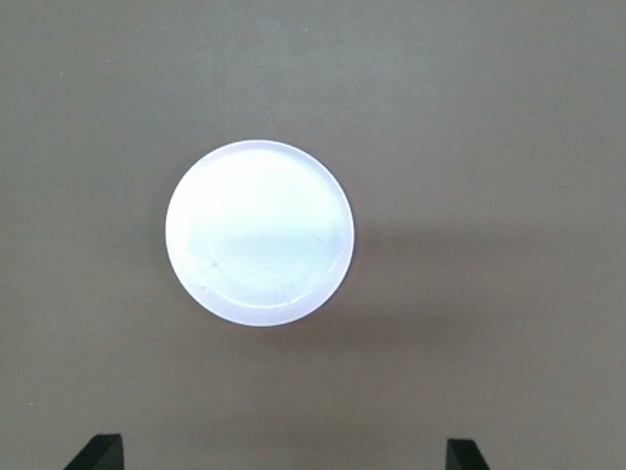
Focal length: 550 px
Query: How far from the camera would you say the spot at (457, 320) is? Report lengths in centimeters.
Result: 55.7
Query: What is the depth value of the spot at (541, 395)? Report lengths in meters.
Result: 0.563
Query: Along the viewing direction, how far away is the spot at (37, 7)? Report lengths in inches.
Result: 20.9
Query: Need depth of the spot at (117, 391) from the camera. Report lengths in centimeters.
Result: 58.3
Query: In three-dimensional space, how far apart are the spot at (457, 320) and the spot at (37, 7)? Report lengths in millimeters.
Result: 510
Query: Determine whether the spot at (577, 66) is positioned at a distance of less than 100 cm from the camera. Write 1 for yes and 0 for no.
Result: 1
